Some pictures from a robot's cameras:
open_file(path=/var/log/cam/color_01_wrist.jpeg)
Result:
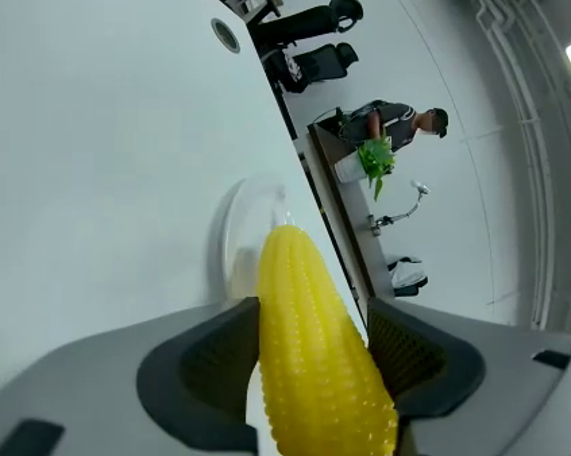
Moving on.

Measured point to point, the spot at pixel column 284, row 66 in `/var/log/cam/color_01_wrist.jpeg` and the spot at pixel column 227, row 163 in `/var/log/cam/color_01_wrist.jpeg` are 2.17 meters apart.
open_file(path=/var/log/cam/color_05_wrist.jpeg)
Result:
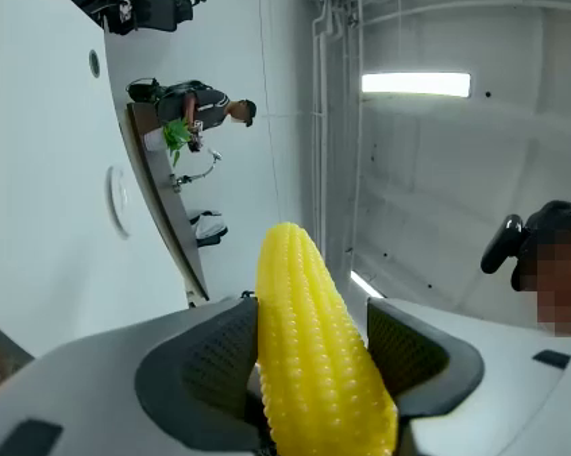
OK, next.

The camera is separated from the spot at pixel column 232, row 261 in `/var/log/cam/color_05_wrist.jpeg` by 3.76 meters.
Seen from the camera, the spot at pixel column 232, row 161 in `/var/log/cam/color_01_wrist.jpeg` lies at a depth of 0.21 meters.
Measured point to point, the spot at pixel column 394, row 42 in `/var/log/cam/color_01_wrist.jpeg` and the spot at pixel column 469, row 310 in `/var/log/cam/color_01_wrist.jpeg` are 3.97 meters apart.
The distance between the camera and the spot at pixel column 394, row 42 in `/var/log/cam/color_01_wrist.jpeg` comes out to 1.71 meters.
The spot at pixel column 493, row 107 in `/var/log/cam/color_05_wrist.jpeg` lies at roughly 1.32 meters from the camera.
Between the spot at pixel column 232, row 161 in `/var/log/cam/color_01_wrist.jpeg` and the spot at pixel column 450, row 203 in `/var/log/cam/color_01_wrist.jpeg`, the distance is 2.82 meters.
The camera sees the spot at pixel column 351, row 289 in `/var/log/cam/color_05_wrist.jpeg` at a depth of 4.52 meters.
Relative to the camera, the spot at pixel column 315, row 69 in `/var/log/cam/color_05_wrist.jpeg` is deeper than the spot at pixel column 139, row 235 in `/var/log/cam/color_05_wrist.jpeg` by 1.82 meters.
